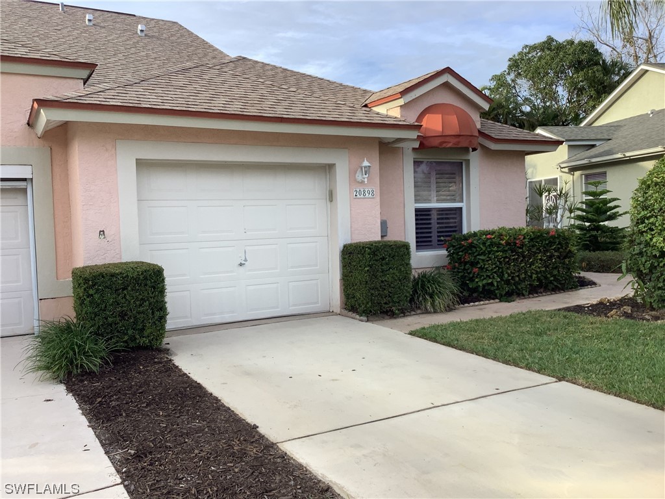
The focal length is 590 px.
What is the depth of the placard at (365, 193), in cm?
848.6
